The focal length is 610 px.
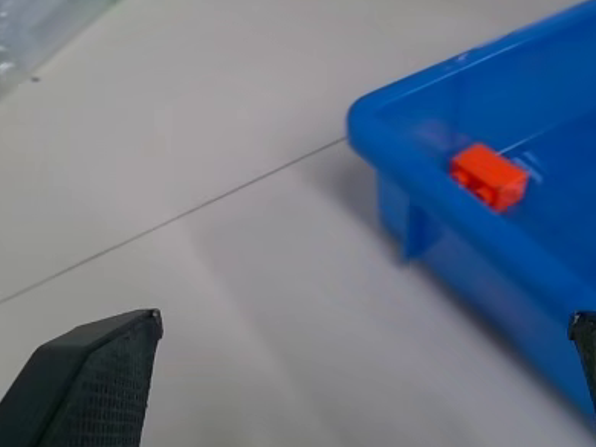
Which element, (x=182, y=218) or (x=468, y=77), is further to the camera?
(x=182, y=218)

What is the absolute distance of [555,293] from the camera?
168 millimetres

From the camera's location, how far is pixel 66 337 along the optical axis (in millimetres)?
81

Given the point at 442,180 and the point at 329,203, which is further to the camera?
the point at 329,203

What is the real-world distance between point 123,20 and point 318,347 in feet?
0.988

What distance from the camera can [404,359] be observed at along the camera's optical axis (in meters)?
0.222

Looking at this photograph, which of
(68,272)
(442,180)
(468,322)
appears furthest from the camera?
(68,272)

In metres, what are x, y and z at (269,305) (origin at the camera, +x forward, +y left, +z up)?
(0.245, 0.011, -0.034)

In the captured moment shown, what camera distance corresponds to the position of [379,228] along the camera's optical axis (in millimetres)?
270

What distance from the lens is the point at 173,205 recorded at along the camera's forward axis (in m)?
0.295

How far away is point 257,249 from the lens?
26.8 cm

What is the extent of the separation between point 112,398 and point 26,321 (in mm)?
196

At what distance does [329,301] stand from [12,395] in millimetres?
183

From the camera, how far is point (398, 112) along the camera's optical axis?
243 mm

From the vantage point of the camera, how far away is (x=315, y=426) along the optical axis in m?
0.205

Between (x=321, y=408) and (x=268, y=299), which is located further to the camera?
(x=268, y=299)

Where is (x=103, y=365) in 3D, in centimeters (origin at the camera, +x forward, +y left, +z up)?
(7.7, 2.5, -1.8)

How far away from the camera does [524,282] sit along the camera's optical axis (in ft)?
0.575

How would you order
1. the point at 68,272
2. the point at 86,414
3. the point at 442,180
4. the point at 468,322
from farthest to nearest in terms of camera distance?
the point at 68,272 > the point at 468,322 > the point at 442,180 > the point at 86,414

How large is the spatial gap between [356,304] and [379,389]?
0.130 feet

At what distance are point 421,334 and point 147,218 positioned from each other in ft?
0.463

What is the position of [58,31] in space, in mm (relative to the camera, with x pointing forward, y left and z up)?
(404, 154, 124)

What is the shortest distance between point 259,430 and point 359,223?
0.108 m
